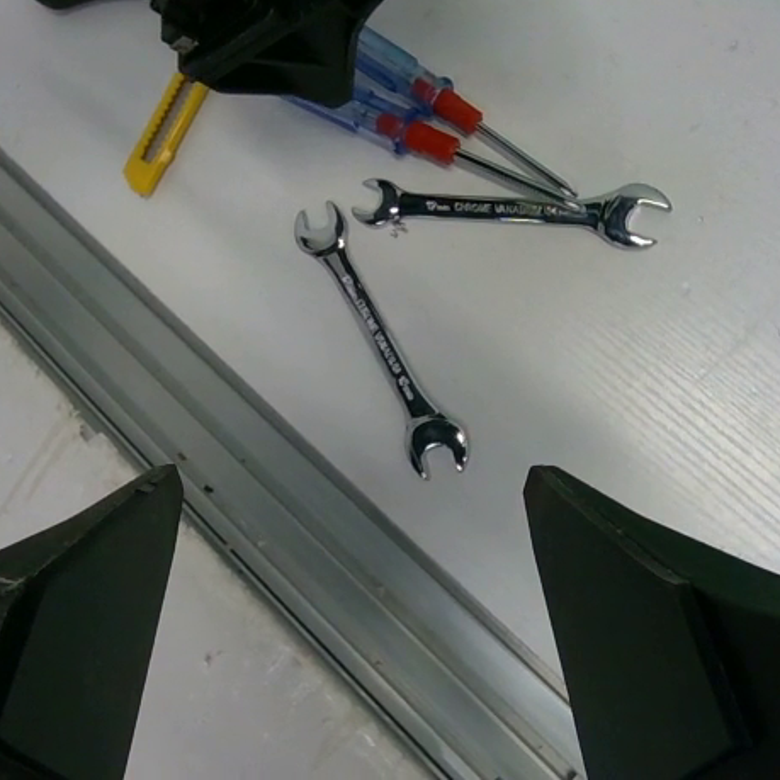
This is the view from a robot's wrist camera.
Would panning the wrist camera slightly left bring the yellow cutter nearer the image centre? yes
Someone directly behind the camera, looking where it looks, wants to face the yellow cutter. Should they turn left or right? left
